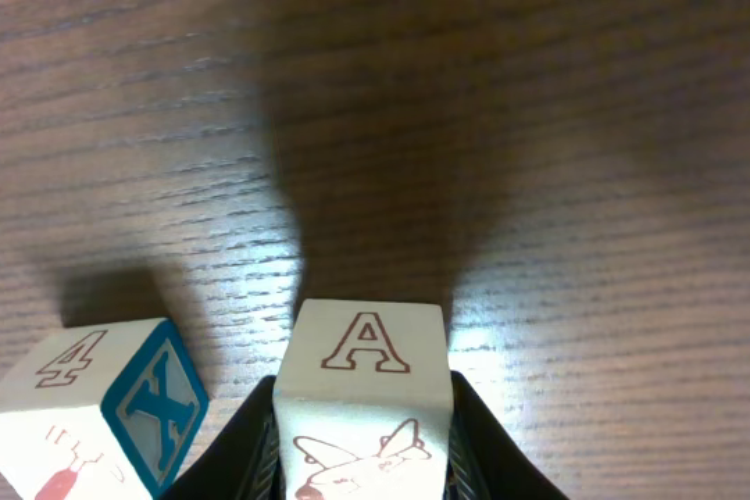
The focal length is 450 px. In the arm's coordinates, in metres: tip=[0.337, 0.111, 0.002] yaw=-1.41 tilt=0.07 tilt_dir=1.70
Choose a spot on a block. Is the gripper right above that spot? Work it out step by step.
Block: pixel (363, 349)
Spot straight below the gripper: (354, 413)
Error right in the image ~ 0.002 m
Error up in the image ~ 0.019 m
Image right, in the arm's axes = (cos(yaw), sin(yaw)) = (cos(-1.41), sin(-1.41)) = (0.160, -0.987)
Image up, in the arm's axes = (-sin(yaw), cos(yaw)) = (0.987, 0.160)
Move = error right * image right + error up * image up = 0.002 * (0.160, -0.987) + 0.019 * (0.987, 0.160) = (0.019, 0.001) m
Target = tip + move = (0.337, 0.111) + (0.019, 0.001) = (0.356, 0.112) m
Length of the move = sqrt(0.019**2 + 0.001**2) = 0.019 m
Lined up (within 0.02 m)? 0.019 < 0.02, so yes
